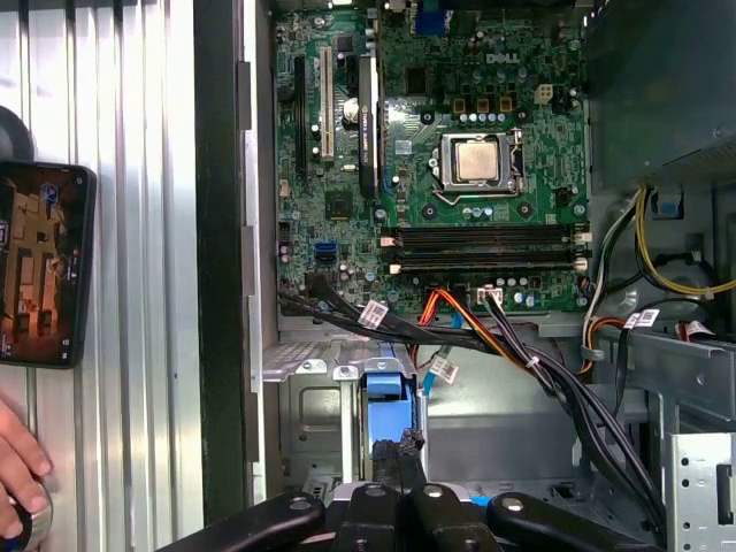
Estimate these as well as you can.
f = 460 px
The distance from the camera to the phone at [47, 265] is 36.5cm.
The point at [267, 298] has a depth from the camera of 32.0cm.
The range offset of the point at [482, 159] beyond the point at [430, 327] is 5.2cm.
Of the point at [615, 311] and the point at [606, 405], the one nearer the lens is the point at [606, 405].
Relative to the camera, the point at [131, 443] sits at a depth of 37.6cm.
Measured from the camera, the point at [481, 280] is 35.3cm away.
